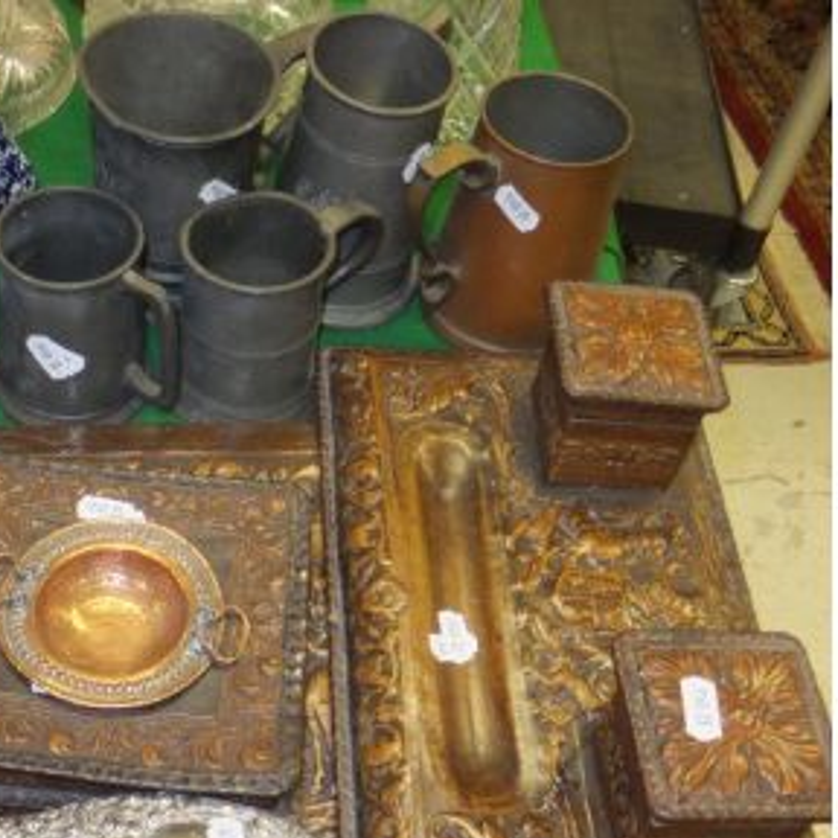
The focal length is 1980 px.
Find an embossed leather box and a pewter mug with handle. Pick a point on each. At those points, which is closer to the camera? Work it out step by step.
Embossed leather box: pixel (112, 746), depth ~ 80.4 cm
Pewter mug with handle: pixel (368, 144), depth ~ 96.8 cm
Comparison: 80.4 < 96.8
Closer to the camera: embossed leather box
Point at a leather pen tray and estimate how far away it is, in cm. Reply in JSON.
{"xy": [525, 720], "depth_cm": 85.9}
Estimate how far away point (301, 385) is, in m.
0.988
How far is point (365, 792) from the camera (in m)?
0.840
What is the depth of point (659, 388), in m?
0.887
